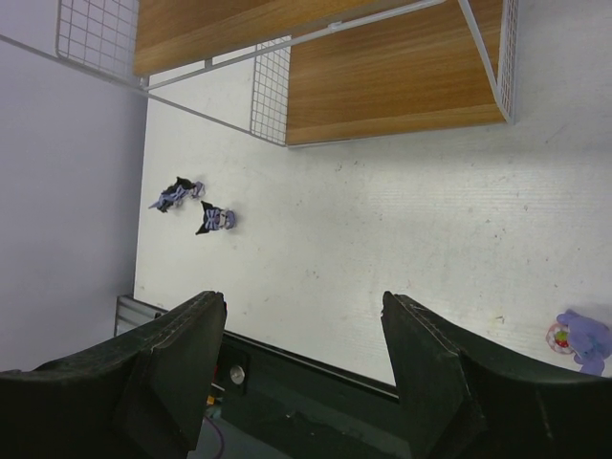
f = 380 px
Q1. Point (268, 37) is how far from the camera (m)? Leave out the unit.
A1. 0.26

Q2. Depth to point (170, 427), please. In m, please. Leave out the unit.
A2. 0.09

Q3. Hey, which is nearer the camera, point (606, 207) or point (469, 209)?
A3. point (606, 207)

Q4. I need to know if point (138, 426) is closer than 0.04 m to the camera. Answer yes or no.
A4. no

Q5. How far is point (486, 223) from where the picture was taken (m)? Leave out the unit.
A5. 0.40

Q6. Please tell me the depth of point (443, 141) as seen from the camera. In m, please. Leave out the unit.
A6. 0.43

